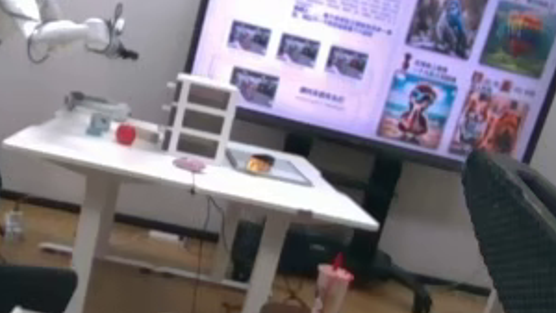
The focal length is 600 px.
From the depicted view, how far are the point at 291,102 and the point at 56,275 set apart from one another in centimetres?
231.1

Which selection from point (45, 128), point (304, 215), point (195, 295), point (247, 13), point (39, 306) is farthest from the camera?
point (247, 13)

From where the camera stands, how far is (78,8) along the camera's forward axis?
325.5cm

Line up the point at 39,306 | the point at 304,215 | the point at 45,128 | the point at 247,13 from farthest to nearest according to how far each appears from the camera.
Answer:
the point at 247,13 > the point at 45,128 > the point at 304,215 > the point at 39,306

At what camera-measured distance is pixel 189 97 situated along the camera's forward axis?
7.149 ft

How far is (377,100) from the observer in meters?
3.264

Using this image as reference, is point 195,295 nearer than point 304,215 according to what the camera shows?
No

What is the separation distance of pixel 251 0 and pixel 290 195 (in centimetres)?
140.6

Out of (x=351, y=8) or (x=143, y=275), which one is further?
(x=351, y=8)

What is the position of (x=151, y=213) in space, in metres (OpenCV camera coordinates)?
(-0.780, 0.349, 3.605)

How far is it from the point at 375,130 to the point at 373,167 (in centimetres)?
27.5

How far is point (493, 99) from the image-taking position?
10.950 ft

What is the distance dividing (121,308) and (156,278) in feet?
1.373

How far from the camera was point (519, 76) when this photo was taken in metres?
3.336

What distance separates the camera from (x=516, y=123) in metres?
3.375

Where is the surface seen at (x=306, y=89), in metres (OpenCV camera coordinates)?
(0.135, -0.343, 3.205)

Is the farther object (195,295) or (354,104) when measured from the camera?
(354,104)

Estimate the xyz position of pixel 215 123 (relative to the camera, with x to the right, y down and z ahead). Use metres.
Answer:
(-0.232, -0.121, 2.196)

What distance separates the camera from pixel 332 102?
3236mm

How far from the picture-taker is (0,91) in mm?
3294

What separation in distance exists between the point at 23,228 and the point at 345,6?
1966mm

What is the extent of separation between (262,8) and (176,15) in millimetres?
531

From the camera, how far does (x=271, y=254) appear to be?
77.32 inches
